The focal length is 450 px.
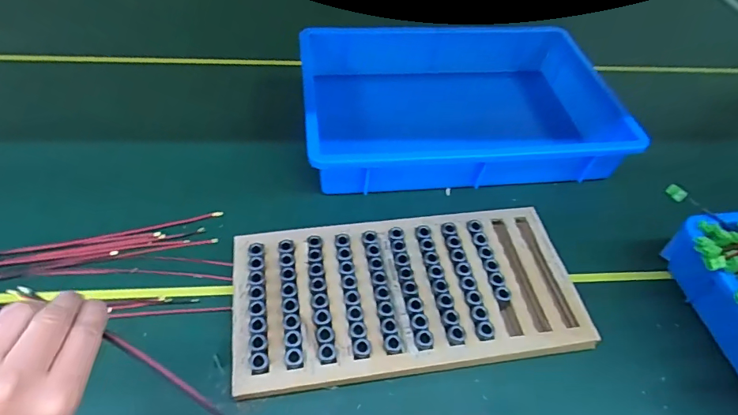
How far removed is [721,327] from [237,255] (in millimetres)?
496

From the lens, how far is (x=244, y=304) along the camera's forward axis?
0.445 m

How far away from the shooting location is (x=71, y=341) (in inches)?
11.06

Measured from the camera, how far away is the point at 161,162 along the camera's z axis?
1.948 ft

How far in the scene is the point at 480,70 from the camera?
2.422 feet

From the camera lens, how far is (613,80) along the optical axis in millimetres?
808

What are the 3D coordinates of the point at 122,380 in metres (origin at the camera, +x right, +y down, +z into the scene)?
(-0.224, 0.158, 0.405)

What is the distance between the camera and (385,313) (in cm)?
44.2

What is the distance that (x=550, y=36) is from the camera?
2.284ft

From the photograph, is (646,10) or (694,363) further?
(646,10)

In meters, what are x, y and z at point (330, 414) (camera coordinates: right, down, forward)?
(-0.035, 0.190, 0.408)

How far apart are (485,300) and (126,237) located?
0.406 meters

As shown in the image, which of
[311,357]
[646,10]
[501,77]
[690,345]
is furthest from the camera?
[646,10]

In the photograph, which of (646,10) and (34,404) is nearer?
(34,404)

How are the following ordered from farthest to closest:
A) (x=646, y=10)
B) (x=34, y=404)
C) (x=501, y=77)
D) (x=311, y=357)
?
1. (x=646, y=10)
2. (x=501, y=77)
3. (x=311, y=357)
4. (x=34, y=404)

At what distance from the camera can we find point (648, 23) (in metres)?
0.881

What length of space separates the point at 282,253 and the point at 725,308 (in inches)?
17.31

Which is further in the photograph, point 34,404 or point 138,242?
point 138,242

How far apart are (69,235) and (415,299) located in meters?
0.404

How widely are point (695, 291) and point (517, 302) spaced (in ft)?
0.632

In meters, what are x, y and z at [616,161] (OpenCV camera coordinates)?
(0.315, -0.059, 0.567)

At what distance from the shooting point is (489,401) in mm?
431

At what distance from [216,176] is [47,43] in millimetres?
1034
